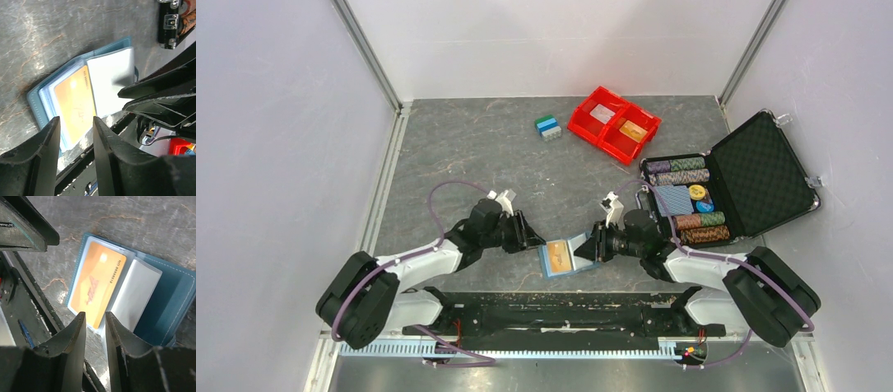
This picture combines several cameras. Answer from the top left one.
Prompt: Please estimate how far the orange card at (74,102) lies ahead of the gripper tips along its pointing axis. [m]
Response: approx. 0.046 metres

